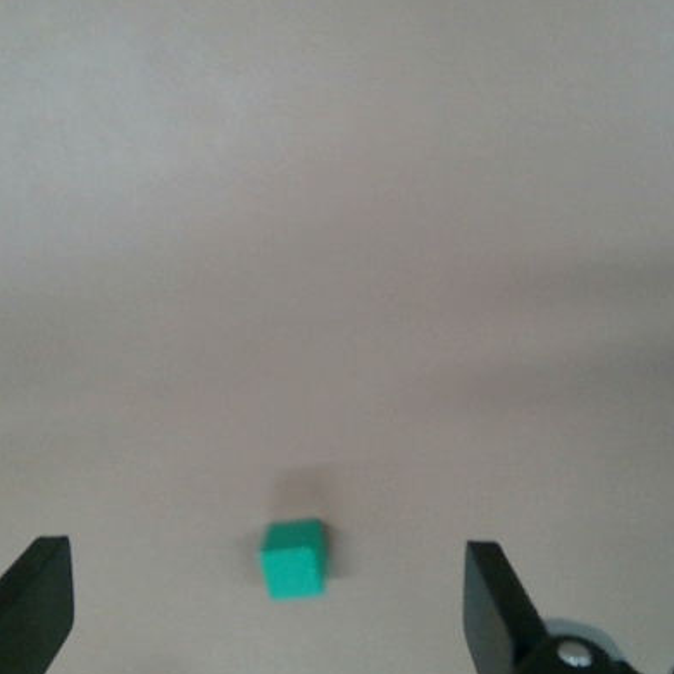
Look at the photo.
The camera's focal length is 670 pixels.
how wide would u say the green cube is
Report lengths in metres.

0.056 m

